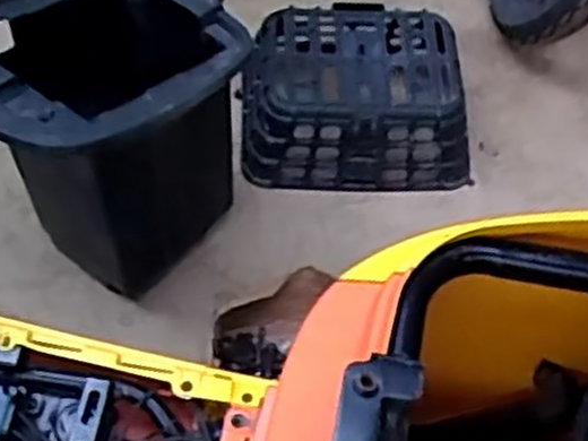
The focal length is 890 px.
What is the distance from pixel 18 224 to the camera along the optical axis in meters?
1.177

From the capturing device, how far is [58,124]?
793 mm

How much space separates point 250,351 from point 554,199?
434 millimetres

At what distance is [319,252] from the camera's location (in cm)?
113.2

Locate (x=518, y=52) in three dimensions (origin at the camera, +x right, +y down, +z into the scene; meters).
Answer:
(0.347, -0.258, 1.411)

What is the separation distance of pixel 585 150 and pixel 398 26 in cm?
31.8

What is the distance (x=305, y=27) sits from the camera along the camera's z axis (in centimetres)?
127.0

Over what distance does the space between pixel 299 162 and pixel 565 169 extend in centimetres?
37.7

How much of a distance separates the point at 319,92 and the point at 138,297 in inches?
14.44

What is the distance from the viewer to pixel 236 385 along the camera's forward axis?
2.337ft

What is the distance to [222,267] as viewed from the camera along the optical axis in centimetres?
112.8

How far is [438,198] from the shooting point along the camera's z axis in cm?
122.3

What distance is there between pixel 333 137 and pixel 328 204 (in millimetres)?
91

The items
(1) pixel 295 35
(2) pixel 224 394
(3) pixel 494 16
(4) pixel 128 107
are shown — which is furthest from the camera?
(3) pixel 494 16

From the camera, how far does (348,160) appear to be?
1200 millimetres

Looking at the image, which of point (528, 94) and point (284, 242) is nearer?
point (284, 242)

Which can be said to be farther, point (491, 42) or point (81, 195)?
point (491, 42)

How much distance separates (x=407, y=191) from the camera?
4.028 feet

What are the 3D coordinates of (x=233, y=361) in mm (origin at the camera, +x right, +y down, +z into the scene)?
(-70, 163, 1027)

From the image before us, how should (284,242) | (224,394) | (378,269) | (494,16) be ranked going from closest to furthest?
(378,269) < (224,394) < (284,242) < (494,16)

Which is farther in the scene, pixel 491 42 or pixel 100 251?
pixel 491 42

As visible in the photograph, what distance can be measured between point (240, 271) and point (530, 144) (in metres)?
0.460

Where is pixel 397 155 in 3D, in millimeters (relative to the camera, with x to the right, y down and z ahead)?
(137, -85, 1198)
